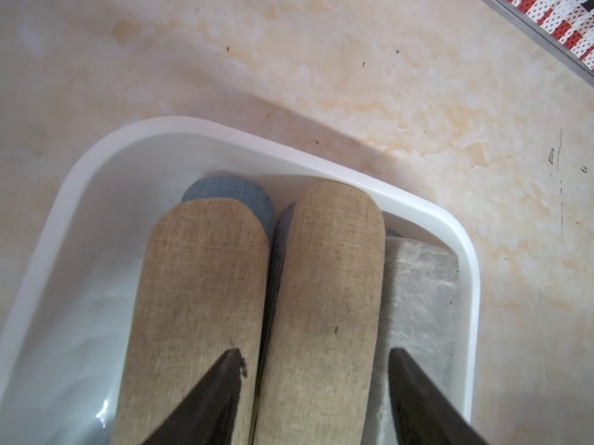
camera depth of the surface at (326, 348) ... 13.0cm
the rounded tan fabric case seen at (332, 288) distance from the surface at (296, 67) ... 18.9cm
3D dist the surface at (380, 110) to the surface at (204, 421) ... 26.2cm
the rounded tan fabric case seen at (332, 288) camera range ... 13.5cm
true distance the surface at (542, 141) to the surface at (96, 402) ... 52.4cm
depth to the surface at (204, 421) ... 7.0cm
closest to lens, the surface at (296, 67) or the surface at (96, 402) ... The surface at (96, 402)
